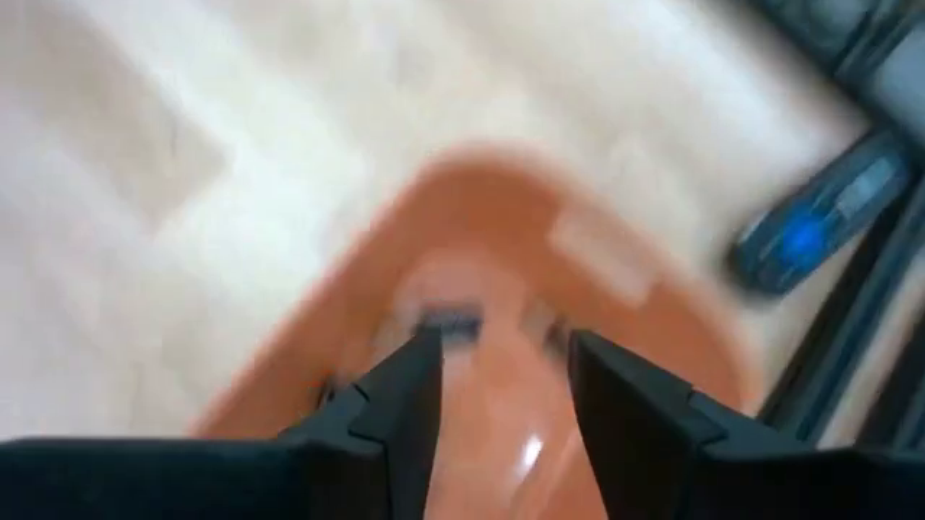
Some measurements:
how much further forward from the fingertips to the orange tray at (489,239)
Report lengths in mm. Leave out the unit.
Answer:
127
